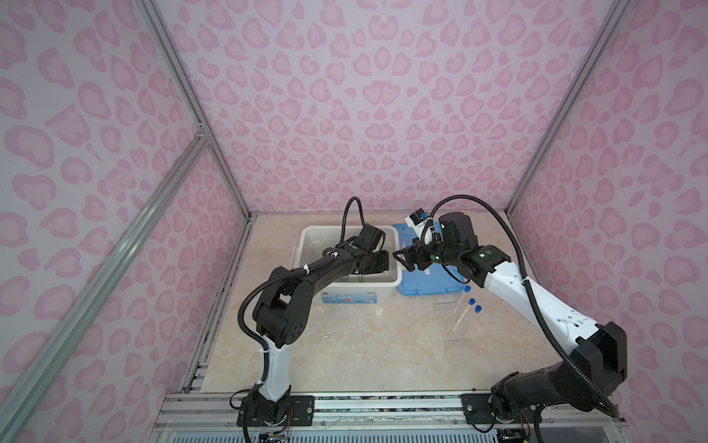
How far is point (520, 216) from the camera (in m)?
1.21
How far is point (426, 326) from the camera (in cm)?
90.3
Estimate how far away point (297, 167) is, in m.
1.09
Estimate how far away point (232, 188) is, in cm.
113.2
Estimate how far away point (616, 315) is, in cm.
75.9
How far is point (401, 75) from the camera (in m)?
0.85
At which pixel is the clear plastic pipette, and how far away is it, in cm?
(325, 336), 88.0 cm
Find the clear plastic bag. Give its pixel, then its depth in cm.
(451, 340), 84.3 cm
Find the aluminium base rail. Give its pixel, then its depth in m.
(200, 414), 0.761 m
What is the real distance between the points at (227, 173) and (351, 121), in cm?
52.3
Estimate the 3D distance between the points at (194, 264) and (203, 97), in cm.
54.2
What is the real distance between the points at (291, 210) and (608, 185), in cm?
113.0
